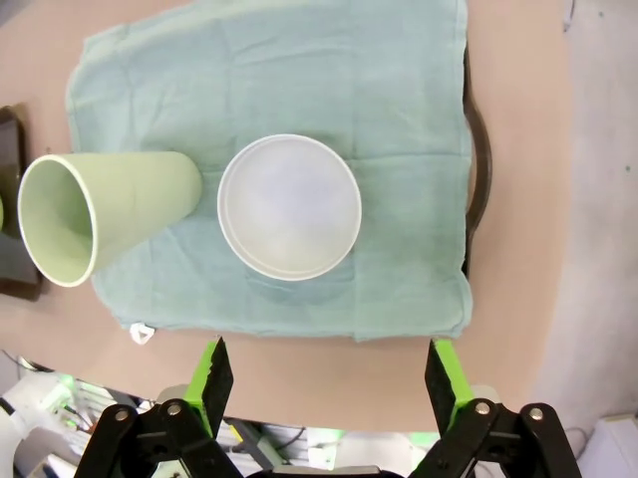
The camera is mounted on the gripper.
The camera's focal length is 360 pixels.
Prompt: If I'm looking through this camera, how far away is the spot at (528, 84)?
Response: 26.2 cm

Prompt: I need to know which is nearer the camera, the spot at (461, 28) or the spot at (203, 309).
Response: the spot at (461, 28)

Prompt: Measure how far the spot at (338, 258) and the white bowl at (289, 207) are from each other.
Response: 6.9 cm

Prompt: Using depth, how far is the spot at (528, 84) from the spot at (110, 333)?
Response: 56.3 cm

